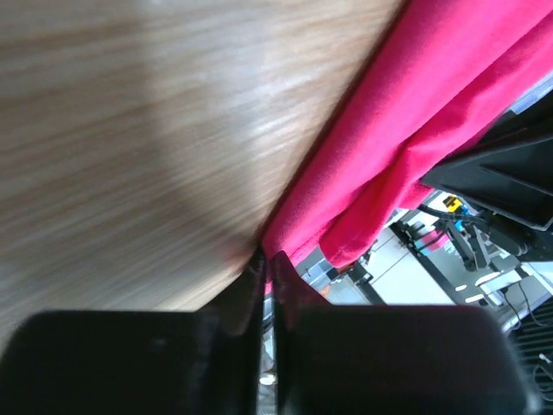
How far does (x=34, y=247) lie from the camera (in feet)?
0.161

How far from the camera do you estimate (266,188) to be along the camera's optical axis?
0.302ft

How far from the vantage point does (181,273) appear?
0.352 ft

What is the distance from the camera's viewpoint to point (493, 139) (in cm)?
21.2

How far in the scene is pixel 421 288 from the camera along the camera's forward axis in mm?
3880

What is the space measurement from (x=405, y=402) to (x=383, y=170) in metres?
0.140

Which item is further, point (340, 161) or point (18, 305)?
point (340, 161)

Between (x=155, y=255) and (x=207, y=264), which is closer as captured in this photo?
(x=155, y=255)

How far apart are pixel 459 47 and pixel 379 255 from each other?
13.799ft

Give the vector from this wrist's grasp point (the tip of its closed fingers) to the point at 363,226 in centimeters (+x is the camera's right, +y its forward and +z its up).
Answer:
(4.7, 2.2, 1.0)

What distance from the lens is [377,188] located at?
0.537 feet

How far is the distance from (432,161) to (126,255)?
0.145 m

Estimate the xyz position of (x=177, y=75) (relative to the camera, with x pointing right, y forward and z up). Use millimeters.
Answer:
(-12, 40, 16)

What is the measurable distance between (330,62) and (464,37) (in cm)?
4.4

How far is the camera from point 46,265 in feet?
0.180

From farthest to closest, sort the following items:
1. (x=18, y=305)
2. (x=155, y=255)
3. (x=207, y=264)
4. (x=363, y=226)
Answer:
(x=363, y=226) → (x=207, y=264) → (x=155, y=255) → (x=18, y=305)

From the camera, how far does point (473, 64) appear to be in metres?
0.101

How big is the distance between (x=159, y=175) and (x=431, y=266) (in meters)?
4.390

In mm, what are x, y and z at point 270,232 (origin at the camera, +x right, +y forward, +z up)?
(-2, 130, -9)

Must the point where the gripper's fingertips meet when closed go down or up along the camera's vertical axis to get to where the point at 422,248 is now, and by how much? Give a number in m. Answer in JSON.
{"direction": "down", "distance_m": 0.455}

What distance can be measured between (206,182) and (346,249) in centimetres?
12.7

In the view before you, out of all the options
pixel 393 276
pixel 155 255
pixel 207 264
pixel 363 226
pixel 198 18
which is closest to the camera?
pixel 198 18

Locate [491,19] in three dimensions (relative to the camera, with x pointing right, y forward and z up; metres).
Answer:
(0.052, 0.081, 0.046)

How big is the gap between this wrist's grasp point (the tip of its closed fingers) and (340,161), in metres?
0.064

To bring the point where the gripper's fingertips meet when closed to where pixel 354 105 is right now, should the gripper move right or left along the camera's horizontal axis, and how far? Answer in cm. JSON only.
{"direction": "right", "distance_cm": 2.2}

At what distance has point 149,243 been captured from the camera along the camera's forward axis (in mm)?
73

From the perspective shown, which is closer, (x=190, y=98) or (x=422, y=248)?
(x=190, y=98)
